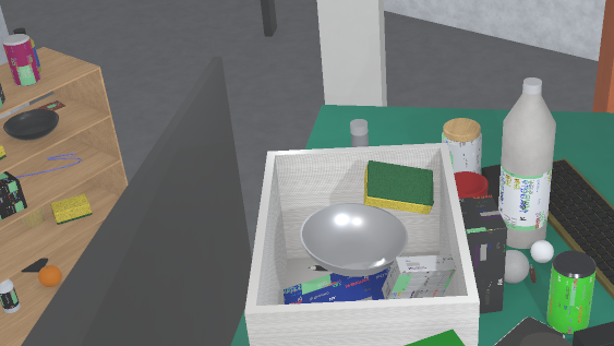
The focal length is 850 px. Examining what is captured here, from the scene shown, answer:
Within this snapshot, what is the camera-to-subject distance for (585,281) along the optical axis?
4.089 feet

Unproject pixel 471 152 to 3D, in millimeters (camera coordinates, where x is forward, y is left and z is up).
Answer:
(1595, -312, 39)

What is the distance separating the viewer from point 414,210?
1349mm

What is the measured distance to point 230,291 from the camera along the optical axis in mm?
2157

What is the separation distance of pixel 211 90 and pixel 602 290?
0.987 meters

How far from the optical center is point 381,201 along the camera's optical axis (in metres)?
1.337

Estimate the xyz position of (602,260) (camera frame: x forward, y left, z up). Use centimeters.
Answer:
(142.7, -50.8, -15.0)

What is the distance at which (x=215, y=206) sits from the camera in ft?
6.605

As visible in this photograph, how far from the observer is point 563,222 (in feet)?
5.013

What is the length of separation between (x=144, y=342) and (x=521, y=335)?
718 mm

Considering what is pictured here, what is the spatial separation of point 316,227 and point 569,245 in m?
0.481

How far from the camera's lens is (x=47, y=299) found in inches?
96.96

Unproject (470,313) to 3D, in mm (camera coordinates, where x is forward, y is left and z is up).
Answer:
(1078, -210, -181)

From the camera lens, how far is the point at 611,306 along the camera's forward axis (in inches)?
53.29

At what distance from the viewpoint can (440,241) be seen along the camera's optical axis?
1.488 metres
